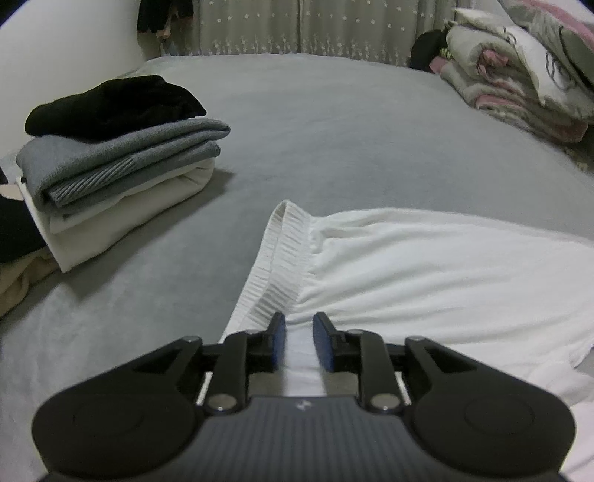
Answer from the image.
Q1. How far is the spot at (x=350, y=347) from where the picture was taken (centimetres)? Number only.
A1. 10.3

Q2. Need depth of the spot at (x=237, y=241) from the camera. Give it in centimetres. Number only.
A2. 21.3

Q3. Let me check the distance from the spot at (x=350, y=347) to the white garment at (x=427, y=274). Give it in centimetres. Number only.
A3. 11.6

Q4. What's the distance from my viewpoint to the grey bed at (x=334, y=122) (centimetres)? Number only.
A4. 39.5

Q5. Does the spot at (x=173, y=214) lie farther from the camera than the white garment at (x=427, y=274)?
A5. Yes.

